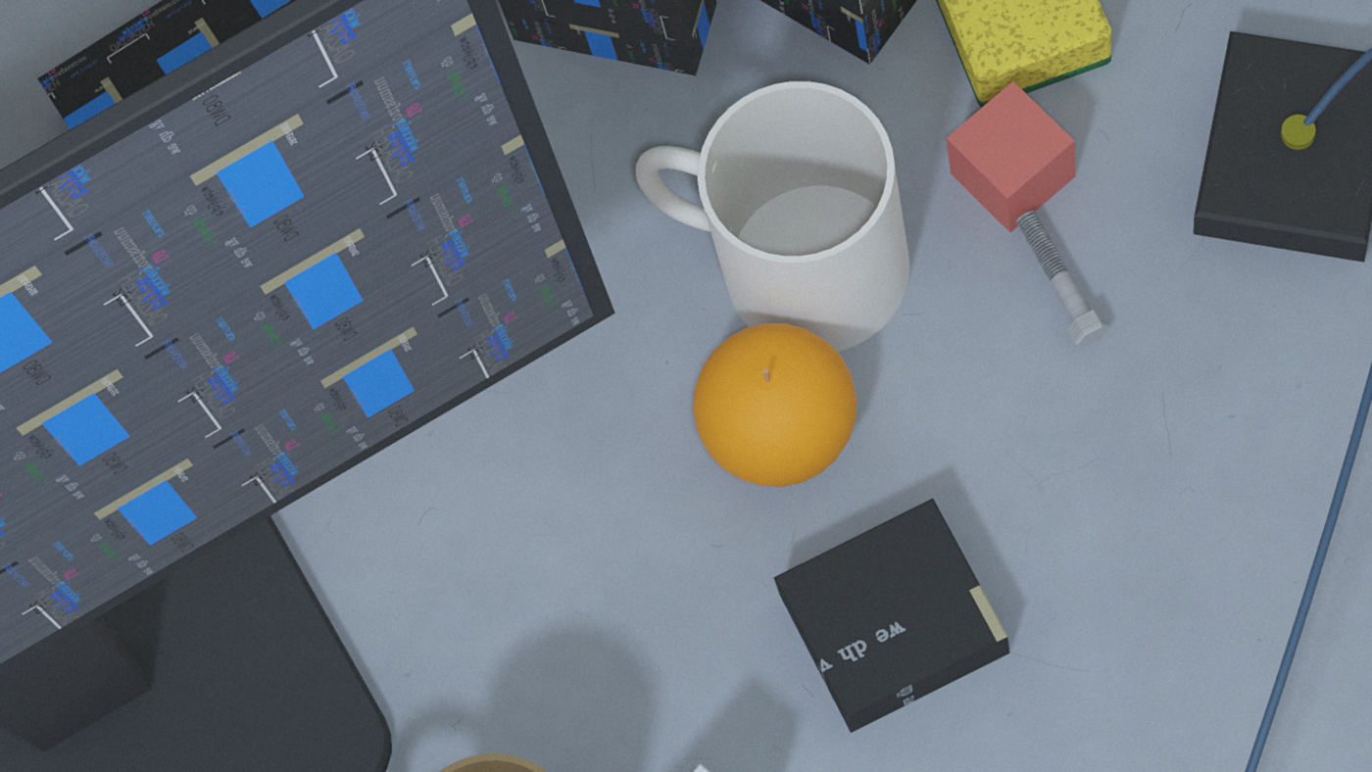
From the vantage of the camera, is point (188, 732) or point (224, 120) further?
point (188, 732)

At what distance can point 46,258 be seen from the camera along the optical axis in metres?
1.148

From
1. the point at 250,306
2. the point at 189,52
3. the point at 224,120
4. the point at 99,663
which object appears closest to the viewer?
the point at 224,120

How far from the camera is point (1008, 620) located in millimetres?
1514

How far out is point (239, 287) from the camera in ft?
4.062

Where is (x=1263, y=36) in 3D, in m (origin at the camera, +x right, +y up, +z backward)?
(0.260, 0.158, -1.568)

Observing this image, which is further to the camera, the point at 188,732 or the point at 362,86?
the point at 188,732

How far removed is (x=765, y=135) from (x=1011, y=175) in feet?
0.365

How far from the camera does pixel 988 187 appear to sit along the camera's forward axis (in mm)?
1552

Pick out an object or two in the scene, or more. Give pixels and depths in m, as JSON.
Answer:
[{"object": "mug", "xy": [797, 203], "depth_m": 1.589}, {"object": "box", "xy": [892, 615], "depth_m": 1.491}]

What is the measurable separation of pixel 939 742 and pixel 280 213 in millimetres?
440

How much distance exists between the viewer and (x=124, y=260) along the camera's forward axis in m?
1.177

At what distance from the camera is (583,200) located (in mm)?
1606

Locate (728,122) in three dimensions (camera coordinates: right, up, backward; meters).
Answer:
(0.018, 0.113, -1.493)

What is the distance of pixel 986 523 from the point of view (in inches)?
60.26

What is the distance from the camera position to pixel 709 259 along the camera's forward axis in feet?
5.213

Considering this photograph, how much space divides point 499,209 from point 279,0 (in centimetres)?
36.2

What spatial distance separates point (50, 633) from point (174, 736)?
141 mm
